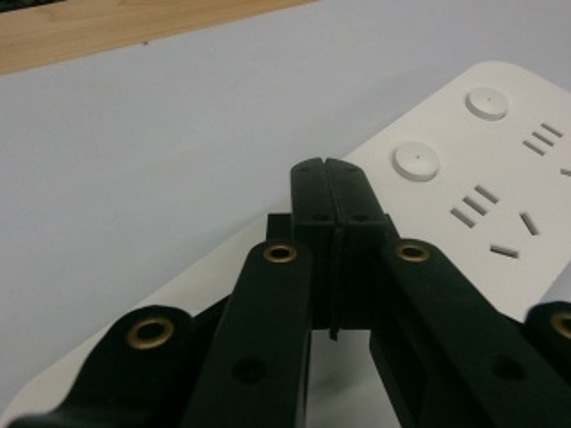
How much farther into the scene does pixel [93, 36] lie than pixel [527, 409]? Along the optical axis, pixel [93, 36] is offset behind pixel [527, 409] by 19.7 cm.
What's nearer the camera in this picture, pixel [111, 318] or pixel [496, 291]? Looking at pixel [111, 318] and pixel [496, 291], what sits nearer the lens is pixel [496, 291].
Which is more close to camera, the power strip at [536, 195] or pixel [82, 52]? For the power strip at [536, 195] versus pixel [82, 52], closer to the camera is the power strip at [536, 195].
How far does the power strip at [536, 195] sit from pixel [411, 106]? distance from pixel [411, 106] to the power strip at [536, 195] is roughly 8.6 cm
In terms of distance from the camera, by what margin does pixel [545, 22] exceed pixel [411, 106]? The front-to-back separation from pixel [411, 106] back to pixel [545, 22] is 4.5 cm.
